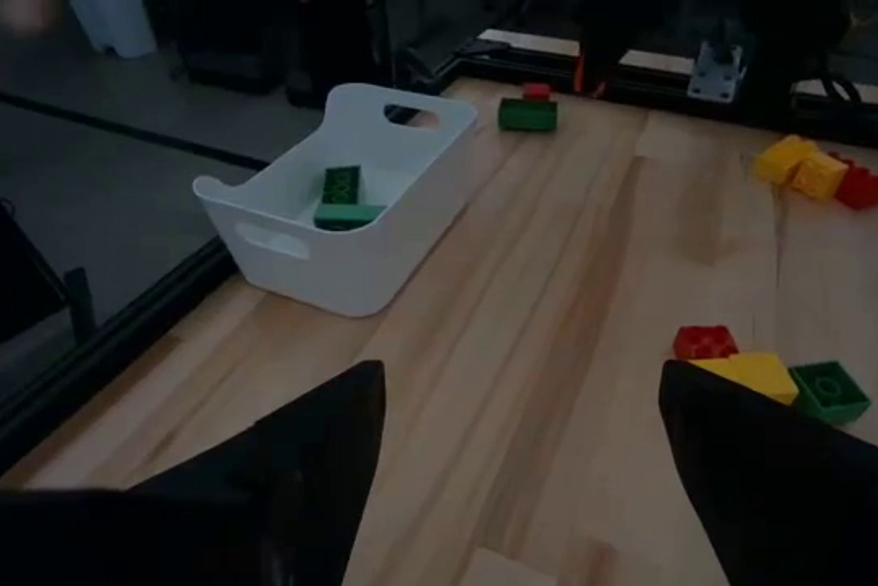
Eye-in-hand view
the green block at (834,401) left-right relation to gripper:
Right.
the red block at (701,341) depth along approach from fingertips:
20.7 cm.
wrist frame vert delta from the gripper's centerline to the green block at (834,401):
Down 10.3 cm.
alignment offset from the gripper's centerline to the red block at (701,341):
Right 12.7 cm, down 8.4 cm.
